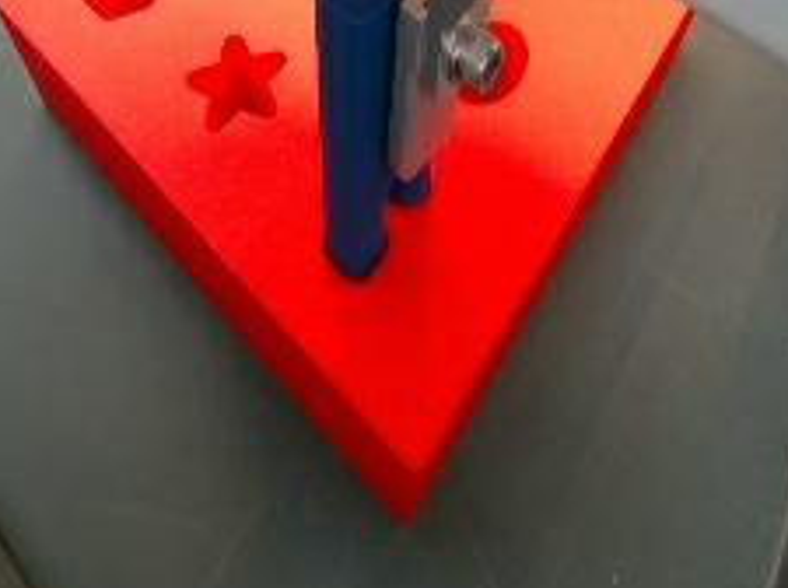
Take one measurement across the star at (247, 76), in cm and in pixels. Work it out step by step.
Real size ≈ 3.3 cm
Opposite edges: (196, 91), (280, 68)
Apparent size = √((280 - 196)² + (91 - 68)²) = 87 px
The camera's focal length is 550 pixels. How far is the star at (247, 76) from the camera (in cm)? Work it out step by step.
Distance = focal length × real size / apparent size = 550 × 3.3 / 87 = 20.9 cm
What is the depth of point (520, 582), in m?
0.175
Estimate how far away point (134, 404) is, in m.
0.203
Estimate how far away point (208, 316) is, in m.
0.218
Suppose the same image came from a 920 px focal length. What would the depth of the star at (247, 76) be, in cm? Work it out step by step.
Distance = focal length × real size / apparent size = 920 × 3.3 / 87 = 34.9 cm
